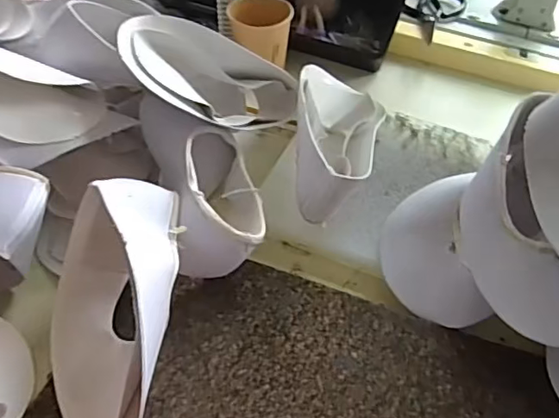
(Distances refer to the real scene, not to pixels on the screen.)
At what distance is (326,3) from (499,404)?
486 millimetres

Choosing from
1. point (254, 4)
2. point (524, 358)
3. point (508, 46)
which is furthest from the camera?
point (508, 46)

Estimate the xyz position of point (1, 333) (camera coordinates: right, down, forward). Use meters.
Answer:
(-0.203, 0.091, 0.434)

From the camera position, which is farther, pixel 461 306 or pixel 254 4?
pixel 254 4

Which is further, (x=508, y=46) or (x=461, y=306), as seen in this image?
(x=508, y=46)

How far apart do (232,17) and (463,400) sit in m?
0.455

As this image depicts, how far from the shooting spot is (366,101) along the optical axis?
543mm

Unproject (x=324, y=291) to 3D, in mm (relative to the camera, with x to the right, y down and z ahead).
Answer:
(40, 69, 452)

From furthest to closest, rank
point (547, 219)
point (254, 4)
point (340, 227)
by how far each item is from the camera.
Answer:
point (254, 4) → point (340, 227) → point (547, 219)

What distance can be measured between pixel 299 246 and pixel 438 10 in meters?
0.430

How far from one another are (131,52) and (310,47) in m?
0.263

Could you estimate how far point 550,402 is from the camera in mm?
384

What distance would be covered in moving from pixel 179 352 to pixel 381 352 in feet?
0.504

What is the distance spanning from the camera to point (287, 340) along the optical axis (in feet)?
1.399

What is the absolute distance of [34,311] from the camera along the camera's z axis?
472 mm

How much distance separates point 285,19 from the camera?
1.959ft

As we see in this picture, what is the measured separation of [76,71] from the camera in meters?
0.484

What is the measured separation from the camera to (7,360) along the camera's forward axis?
0.427m

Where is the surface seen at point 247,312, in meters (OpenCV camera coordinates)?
(-0.023, 0.082, 0.443)

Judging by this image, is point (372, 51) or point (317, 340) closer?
point (317, 340)

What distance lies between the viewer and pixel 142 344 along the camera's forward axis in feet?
1.129

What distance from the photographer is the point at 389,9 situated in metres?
0.642

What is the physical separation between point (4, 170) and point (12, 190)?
0.018 metres
